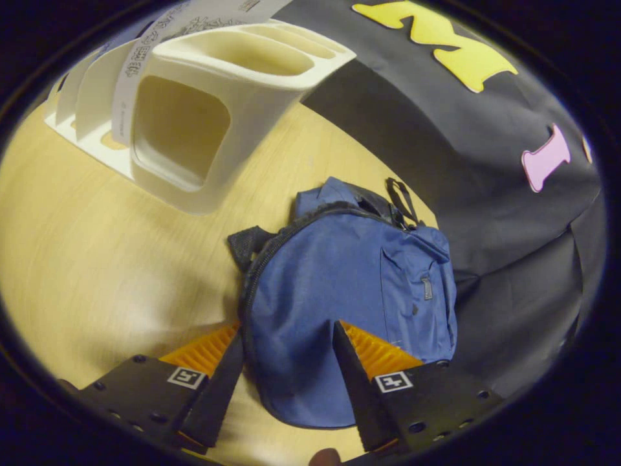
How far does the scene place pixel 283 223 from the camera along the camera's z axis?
0.742 feet

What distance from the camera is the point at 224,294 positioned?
0.16 m

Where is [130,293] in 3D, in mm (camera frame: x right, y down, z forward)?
(-138, 49, 114)

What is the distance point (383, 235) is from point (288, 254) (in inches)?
6.08

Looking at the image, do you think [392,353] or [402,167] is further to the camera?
[402,167]

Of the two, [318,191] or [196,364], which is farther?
[318,191]

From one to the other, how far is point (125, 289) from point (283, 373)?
0.484 ft

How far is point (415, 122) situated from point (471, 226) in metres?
0.46

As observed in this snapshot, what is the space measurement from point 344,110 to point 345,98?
0.131 feet

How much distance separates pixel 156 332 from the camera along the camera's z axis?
0.368 feet

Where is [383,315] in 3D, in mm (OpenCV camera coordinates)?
(93, 113, 236)

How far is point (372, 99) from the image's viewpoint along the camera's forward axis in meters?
0.38

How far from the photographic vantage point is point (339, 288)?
0.20 m

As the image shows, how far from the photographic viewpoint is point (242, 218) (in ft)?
0.65

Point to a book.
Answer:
[130, 77]

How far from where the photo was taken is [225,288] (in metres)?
0.16

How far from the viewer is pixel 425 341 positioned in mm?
253

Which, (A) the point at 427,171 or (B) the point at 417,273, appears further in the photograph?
(A) the point at 427,171

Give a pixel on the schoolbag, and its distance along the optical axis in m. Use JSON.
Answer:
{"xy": [334, 291], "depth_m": 0.196}

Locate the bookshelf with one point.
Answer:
(217, 110)
